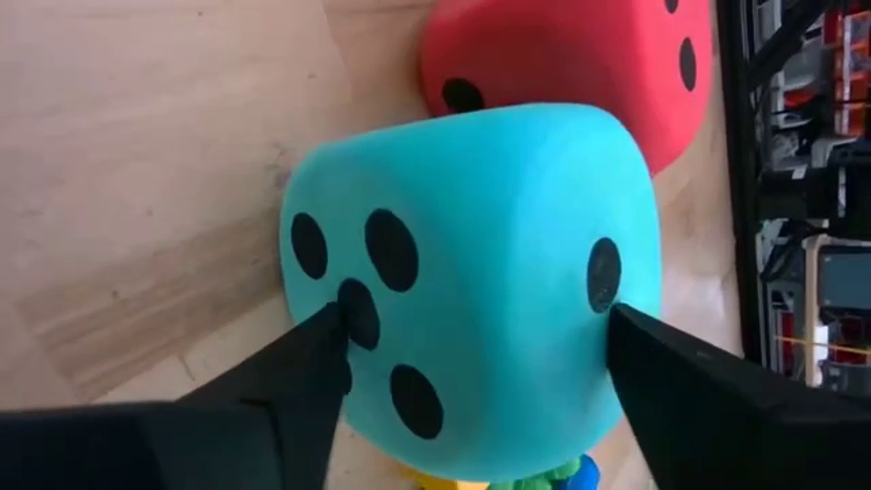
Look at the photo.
<question>If this image loads line by line from the top down, which of the red dotted cube at x=572, y=61 or the cyan dotted cube at x=490, y=274 appears on screen first?</question>
<answer>The red dotted cube.</answer>
<question>If the red dotted cube at x=572, y=61 and the cyan dotted cube at x=490, y=274 were towed in a line straight toward the camera, would the cyan dotted cube at x=490, y=274 be in front?</question>
<answer>Yes.</answer>
<question>Turn this picture through a full turn: is the red dotted cube at x=572, y=61 then on the right or left of it?</question>
<answer>Right.</answer>
